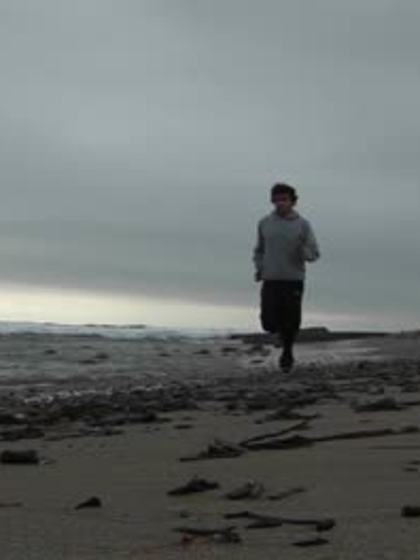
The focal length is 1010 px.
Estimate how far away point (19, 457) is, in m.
4.852
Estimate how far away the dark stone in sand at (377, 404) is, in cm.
590.6
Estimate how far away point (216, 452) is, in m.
4.434
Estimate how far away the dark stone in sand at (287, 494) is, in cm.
327.9
